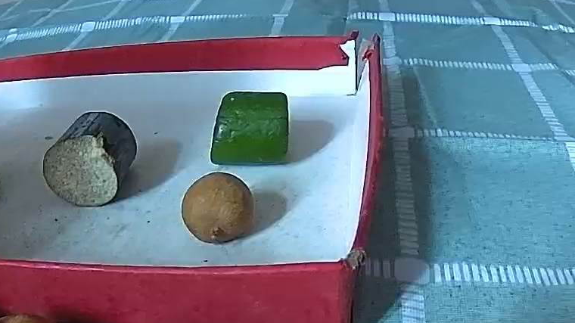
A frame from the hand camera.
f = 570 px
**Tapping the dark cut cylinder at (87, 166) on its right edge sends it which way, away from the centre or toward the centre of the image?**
away from the centre

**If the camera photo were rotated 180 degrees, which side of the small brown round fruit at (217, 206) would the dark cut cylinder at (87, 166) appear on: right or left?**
right

